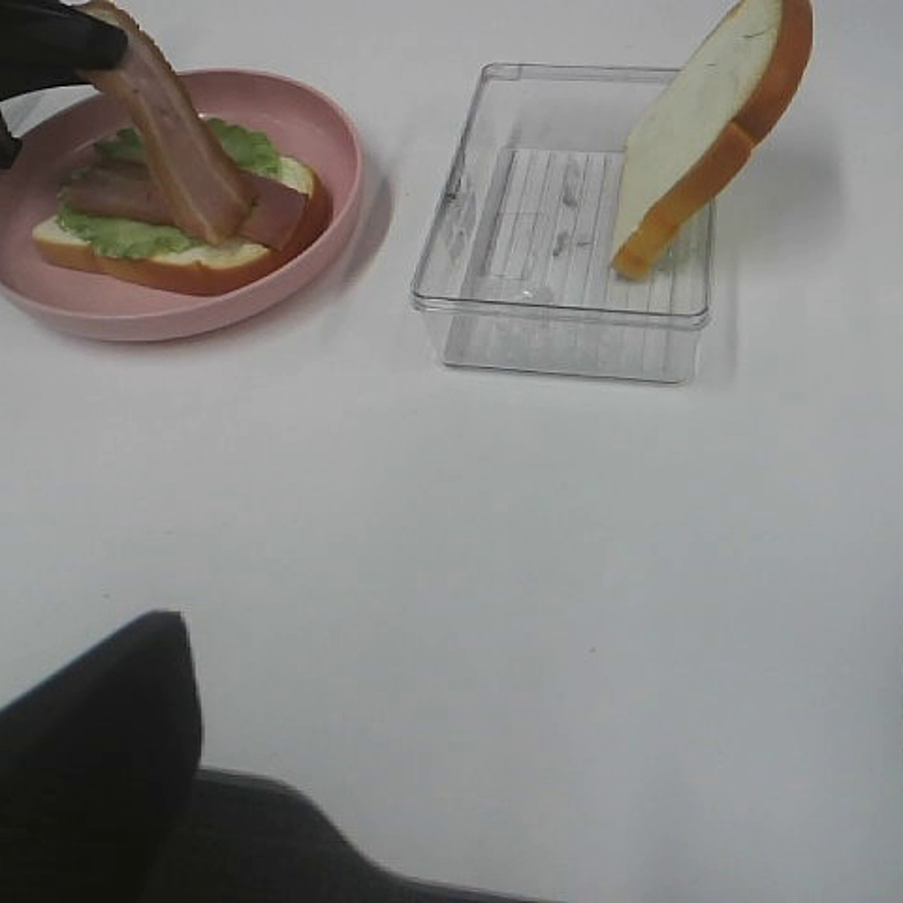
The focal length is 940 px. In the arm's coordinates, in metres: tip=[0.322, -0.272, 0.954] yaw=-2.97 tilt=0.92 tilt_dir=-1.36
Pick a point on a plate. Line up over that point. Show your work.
Plate: at (76, 301)
Where the gripper would land: (561, 871)
Error right in the image: about -0.241 m
Error up in the image: about 0.267 m
Image right, in the arm's axes = (cos(yaw), sin(yaw)) = (cos(-2.97), sin(-2.97)) = (-0.985, -0.171)
Image up, in the arm's axes = (-sin(yaw), cos(yaw)) = (0.171, -0.985)
Move = error right * image right + error up * image up = -0.241 * (-0.985, -0.171) + 0.267 * (0.171, -0.985) = (0.283, -0.222) m
Goal = tip + move = (0.322, -0.272) + (0.283, -0.222) = (0.605, -0.494) m
Distance to move = sqrt(0.283^2 + (-0.222)^2) = 0.360 m
Lined up before the move (within 0.02 m)? 0.360 >= 0.02, so no
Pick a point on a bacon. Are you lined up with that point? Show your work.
Bacon: at (202, 183)
Where the gripper would land: (561, 871)
Error right in the image: about -0.170 m
Error up in the image: about 0.308 m
Image right, in the arm's axes = (cos(yaw), sin(yaw)) = (cos(-2.97), sin(-2.97)) = (-0.985, -0.171)
Image up, in the arm's axes = (-sin(yaw), cos(yaw)) = (0.171, -0.985)
Move = error right * image right + error up * image up = -0.170 * (-0.985, -0.171) + 0.308 * (0.171, -0.985) = (0.220, -0.274) m
Goal = tip + move = (0.322, -0.272) + (0.220, -0.274) = (0.542, -0.546) m
Distance to move = sqrt(0.220^2 + (-0.274)^2) = 0.351 m
Lined up (within 0.02 m)? 0.351 >= 0.02, so no
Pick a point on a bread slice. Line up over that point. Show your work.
Bread slice: at (723, 102)
Where the gripper would land: (561, 871)
Error right in the image: about 0.079 m
Error up in the image: about 0.302 m
Image right, in the arm's axes = (cos(yaw), sin(yaw)) = (cos(-2.97), sin(-2.97)) = (-0.985, -0.171)
Image up, in the arm's axes = (-sin(yaw), cos(yaw)) = (0.171, -0.985)
Move = error right * image right + error up * image up = 0.079 * (-0.985, -0.171) + 0.302 * (0.171, -0.985) = (-0.026, -0.311) m
Goal = tip + move = (0.322, -0.272) + (-0.026, -0.311) = (0.296, -0.583) m
Distance to move = sqrt((-0.026)^2 + (-0.311)^2) = 0.312 m
Lined up before the move (within 0.02 m)? 0.312 >= 0.02, so no
